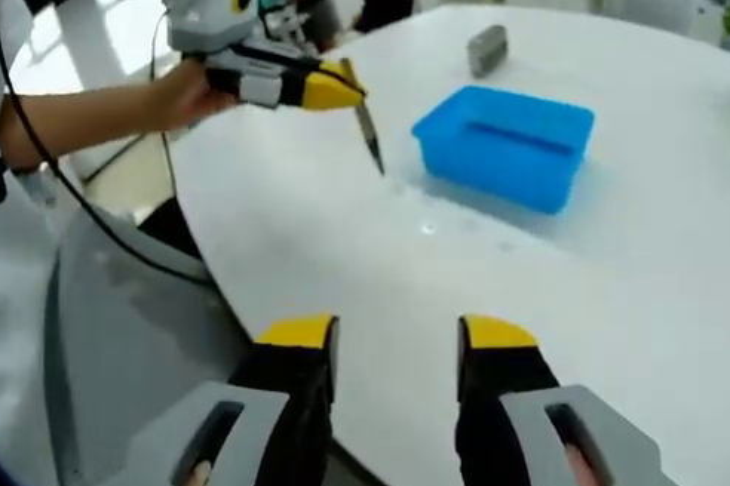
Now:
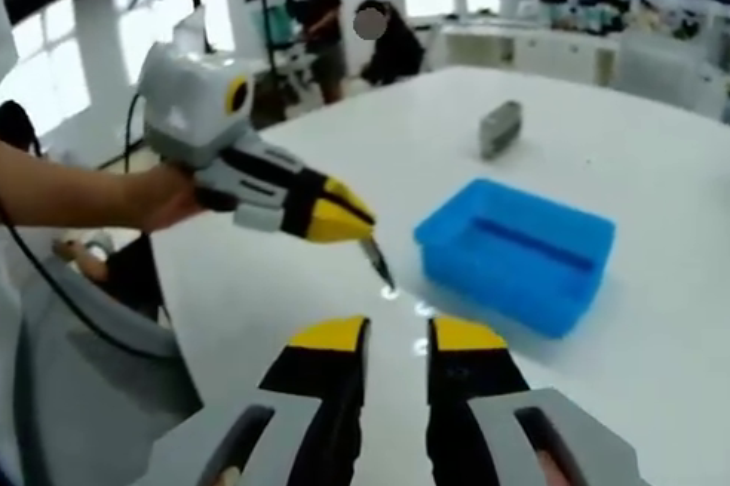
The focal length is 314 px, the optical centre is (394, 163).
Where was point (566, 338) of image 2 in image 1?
[558, 215]
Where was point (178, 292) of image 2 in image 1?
[201, 226]
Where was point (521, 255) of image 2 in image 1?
[511, 148]
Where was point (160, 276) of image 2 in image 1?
[183, 217]
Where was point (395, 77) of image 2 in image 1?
[387, 23]
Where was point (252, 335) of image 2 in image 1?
[272, 244]
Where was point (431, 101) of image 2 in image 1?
[422, 36]
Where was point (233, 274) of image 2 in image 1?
[251, 199]
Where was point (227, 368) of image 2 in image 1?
[250, 276]
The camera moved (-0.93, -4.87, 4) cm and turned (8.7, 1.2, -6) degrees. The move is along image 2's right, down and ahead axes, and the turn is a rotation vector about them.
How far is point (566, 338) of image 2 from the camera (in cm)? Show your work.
In image 1: (558, 215)
Lens distortion: too large to triangulate
Depth ≈ 20.7 cm
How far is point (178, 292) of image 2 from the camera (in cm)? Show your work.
In image 1: (201, 226)
Lens distortion: too large to triangulate
Depth ≈ 28.7 cm
